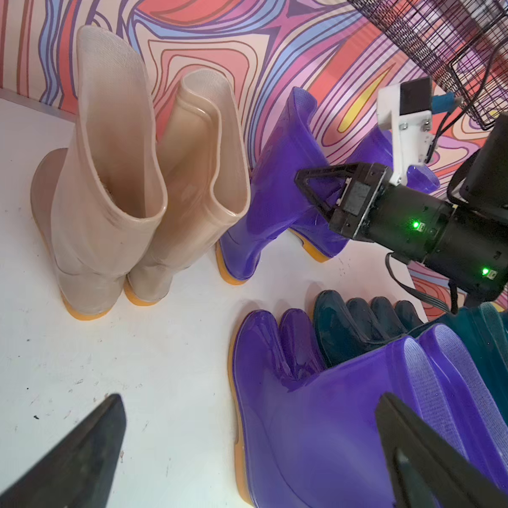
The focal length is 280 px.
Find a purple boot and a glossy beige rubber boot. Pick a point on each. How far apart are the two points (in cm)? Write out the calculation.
Purple boot: at (309, 457), depth ≈ 29.3 cm
Glossy beige rubber boot: at (98, 184), depth ≈ 16.1 cm
Difference in the image plane ≈ 27.8 cm
Depth difference = 29.3 - 16.1 = 13.2 cm
Straight-line distance = √(difference in the image plane² + depth difference²) = √(27.8² + 13.2²) = 30.8 cm
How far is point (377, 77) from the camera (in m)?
0.547
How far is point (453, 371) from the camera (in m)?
0.276
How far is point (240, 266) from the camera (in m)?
0.468
